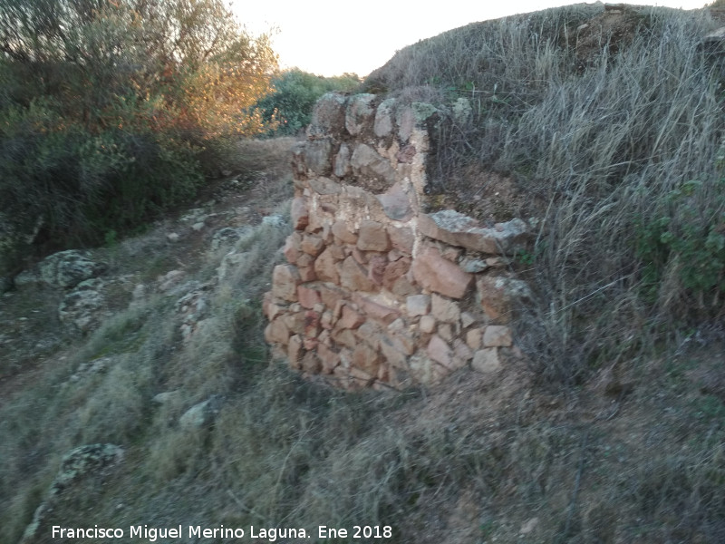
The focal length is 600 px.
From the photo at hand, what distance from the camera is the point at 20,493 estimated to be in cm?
384

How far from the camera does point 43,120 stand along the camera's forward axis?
786 cm

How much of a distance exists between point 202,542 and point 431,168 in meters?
2.27

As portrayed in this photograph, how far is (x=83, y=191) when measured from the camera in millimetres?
8141

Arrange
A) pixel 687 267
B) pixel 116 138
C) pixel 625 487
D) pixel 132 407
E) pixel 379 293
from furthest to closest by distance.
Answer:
pixel 116 138 > pixel 132 407 > pixel 379 293 > pixel 687 267 > pixel 625 487

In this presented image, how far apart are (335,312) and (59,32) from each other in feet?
22.3

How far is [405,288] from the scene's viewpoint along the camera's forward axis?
11.2ft

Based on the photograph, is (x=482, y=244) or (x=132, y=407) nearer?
(x=482, y=244)

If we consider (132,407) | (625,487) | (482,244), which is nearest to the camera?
(625,487)

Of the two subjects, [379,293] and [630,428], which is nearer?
[630,428]

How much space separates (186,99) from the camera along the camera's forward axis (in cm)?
861

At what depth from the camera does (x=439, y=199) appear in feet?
10.7

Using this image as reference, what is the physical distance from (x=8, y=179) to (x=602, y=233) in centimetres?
755

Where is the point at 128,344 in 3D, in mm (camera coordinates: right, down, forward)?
(-2091, 651, 5352)

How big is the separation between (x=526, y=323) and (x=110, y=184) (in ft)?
23.3

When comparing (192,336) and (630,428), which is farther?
(192,336)

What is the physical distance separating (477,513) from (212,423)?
197cm

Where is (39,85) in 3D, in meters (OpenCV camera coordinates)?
(-4.40, -2.54, 8.17)

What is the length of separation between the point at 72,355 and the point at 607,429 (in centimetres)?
510

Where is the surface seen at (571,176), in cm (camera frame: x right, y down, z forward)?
(107, -49, 307)

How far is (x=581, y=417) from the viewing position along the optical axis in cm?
239

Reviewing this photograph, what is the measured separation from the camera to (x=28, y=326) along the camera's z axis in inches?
261

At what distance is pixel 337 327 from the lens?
3.92m
